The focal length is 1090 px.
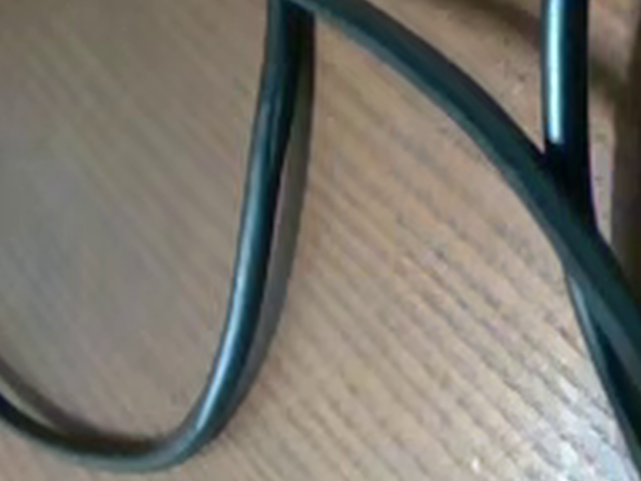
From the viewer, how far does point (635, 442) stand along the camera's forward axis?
105mm

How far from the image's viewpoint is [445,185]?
12.8cm

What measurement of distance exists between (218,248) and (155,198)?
0.018 meters

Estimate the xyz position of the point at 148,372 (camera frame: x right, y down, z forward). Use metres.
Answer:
(-0.027, 0.022, 0.189)

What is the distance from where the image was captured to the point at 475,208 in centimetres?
12.4

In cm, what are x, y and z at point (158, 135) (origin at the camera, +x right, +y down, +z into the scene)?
(-2.4, -1.6, 17.6)

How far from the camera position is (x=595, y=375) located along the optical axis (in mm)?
113

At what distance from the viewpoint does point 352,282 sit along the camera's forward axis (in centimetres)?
14.4

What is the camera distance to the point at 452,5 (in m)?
0.123

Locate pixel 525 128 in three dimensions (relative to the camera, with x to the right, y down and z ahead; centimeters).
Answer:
(2.2, -1.2, 11.7)

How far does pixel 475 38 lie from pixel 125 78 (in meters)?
0.077

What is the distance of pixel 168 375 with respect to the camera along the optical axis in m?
0.184

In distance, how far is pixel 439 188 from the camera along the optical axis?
12.9 cm

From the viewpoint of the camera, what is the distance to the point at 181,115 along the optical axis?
170 mm
